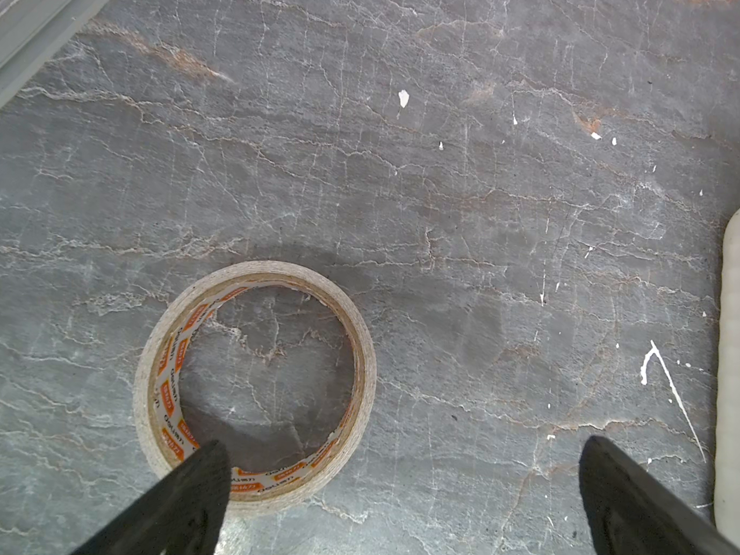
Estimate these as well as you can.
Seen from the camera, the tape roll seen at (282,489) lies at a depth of 146mm.
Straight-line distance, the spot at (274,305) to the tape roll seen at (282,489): 73mm.
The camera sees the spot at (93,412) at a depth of 165mm.
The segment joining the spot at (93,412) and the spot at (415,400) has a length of 139mm.
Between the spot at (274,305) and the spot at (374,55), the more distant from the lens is the spot at (374,55).
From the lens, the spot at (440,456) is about 177mm away.
